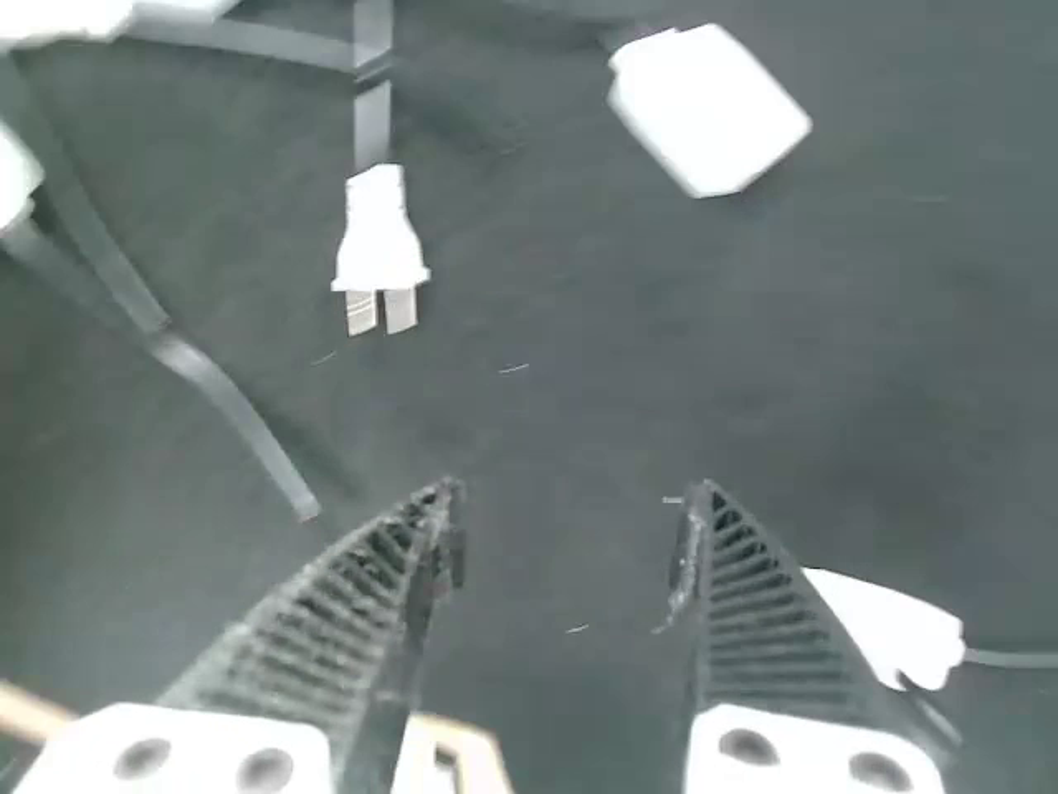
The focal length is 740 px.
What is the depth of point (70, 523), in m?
0.237
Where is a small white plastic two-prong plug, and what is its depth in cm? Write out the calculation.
Pixel: (381, 252)
Endpoints: (354, 178), (394, 331)
Size in the image = sqrt((394 - 354)**2 + (331 - 178)**2) = 158 px
Physical size ~ 5.1 cm
Depth = focal length * physical size / size in the image = 740 * 5.1 / 158 = 23.9 cm
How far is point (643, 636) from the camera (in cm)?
26.2
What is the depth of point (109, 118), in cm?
23.2
